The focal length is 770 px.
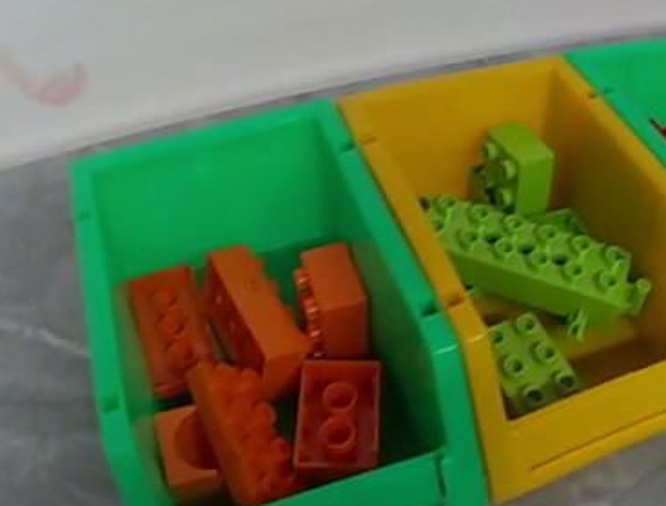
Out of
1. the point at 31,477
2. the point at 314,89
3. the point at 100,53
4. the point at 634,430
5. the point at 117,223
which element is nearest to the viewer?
the point at 634,430

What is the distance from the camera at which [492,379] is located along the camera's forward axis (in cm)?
25.3

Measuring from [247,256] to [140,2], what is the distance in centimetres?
18.9

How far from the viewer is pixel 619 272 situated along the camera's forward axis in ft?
1.04

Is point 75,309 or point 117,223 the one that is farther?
point 75,309

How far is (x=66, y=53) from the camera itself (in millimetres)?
427

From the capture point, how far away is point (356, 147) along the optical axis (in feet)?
1.03

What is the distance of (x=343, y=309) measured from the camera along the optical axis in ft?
0.97

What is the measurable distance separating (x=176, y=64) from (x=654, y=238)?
0.995 feet

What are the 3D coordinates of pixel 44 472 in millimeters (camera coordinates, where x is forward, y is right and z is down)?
(304, -127, 95)

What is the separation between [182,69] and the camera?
1.522ft

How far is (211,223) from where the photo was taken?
0.35m

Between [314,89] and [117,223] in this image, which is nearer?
[117,223]

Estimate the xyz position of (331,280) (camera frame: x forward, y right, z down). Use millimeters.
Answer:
(305, -1, 11)

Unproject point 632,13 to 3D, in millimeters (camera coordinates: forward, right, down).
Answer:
(539, 232, -189)

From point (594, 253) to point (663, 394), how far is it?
76 mm

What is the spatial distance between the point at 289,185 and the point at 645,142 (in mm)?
163

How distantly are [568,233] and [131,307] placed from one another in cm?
20.3

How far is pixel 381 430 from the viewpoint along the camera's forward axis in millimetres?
311

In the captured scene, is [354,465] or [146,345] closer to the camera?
[354,465]

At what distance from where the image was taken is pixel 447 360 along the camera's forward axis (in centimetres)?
24.8

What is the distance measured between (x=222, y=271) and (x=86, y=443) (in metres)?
0.10

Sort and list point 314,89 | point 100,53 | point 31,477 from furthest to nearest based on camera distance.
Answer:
point 314,89 > point 100,53 > point 31,477
